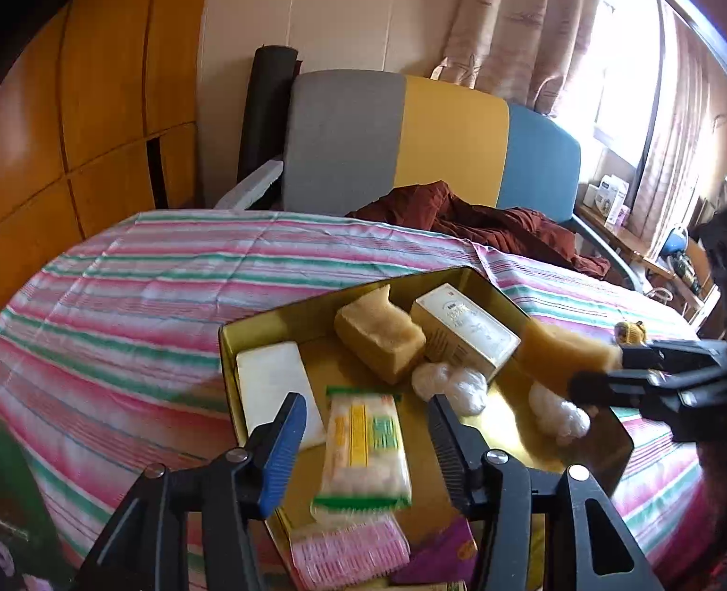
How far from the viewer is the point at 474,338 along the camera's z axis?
0.762 feet

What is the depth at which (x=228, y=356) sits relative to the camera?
21.6 centimetres

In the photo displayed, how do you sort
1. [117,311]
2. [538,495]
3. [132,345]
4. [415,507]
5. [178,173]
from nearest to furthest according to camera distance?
[538,495], [415,507], [132,345], [117,311], [178,173]

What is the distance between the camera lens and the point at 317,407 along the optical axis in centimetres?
20.6

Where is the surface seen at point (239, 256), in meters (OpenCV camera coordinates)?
(-0.178, -0.059, 0.391)

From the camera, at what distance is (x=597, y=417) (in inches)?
7.22

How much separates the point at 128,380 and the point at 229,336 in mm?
133

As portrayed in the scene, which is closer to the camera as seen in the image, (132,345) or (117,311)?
(132,345)

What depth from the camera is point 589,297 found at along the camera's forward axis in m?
0.43

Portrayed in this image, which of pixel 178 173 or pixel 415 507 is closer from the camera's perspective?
pixel 415 507

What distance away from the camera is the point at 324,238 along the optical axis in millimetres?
443

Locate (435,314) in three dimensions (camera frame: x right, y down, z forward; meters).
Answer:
(0.063, 0.016, 0.249)

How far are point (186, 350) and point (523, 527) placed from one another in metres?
0.30

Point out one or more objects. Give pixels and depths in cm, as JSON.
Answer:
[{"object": "white bar", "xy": [273, 387], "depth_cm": 21.4}, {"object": "cracker packet", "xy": [365, 448], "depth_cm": 16.0}, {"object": "gold metal tray", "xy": [480, 283], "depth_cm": 30.8}, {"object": "cream carton", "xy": [464, 330], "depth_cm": 23.7}, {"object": "tan sponge block", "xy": [379, 340], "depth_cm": 22.8}, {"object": "purple wrapper", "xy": [443, 557], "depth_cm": 10.7}]

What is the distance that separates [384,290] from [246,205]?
52.5 centimetres

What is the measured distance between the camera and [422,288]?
299 millimetres

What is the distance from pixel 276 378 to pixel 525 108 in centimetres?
118.8

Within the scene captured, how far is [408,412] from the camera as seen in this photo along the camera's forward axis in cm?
22.7
